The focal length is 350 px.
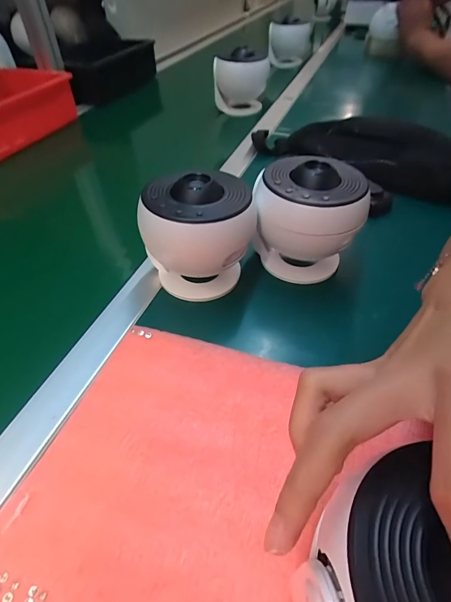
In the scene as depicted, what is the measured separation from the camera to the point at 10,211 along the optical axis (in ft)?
2.38

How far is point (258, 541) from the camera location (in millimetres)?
222

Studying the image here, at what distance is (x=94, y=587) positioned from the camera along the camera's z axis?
0.681ft

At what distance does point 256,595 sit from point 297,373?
6.08 inches

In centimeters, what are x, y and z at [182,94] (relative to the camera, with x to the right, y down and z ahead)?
(-14.1, -67.7, 116.1)

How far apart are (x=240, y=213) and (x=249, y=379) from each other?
0.14m

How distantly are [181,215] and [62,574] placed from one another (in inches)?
10.45

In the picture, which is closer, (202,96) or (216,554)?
(216,554)

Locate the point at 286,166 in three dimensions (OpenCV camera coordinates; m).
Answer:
(0.067, -0.149, 0.390)

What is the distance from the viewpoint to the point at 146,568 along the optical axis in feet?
0.70

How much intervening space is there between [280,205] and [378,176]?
27.6 centimetres

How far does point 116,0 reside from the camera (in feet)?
3.52

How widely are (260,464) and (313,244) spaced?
20.6 cm

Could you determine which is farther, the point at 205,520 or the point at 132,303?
the point at 132,303

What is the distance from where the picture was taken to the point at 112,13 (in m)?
1.12

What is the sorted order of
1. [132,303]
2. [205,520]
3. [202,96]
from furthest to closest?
[202,96] > [132,303] > [205,520]

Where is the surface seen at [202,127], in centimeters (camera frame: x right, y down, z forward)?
(-8.1, -61.5, 125.2)

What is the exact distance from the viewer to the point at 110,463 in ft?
0.84

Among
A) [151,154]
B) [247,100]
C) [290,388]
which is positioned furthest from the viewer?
[151,154]

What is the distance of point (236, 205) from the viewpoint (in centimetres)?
31.8

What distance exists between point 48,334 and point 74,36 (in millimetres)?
1242

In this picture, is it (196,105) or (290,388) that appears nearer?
(290,388)

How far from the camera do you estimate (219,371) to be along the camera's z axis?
30.9 cm
